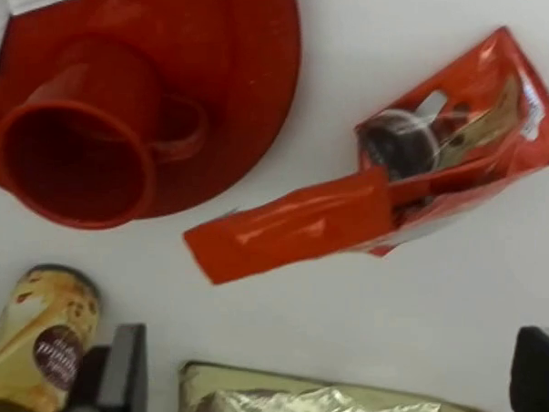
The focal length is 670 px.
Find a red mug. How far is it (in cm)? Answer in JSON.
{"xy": [87, 140], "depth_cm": 44.7}
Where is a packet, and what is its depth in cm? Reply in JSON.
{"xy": [468, 133], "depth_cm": 36.4}
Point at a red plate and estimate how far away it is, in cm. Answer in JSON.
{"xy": [197, 4], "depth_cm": 38.3}
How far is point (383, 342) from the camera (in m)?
0.566
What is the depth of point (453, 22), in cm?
36.8
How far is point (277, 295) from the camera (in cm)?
54.9
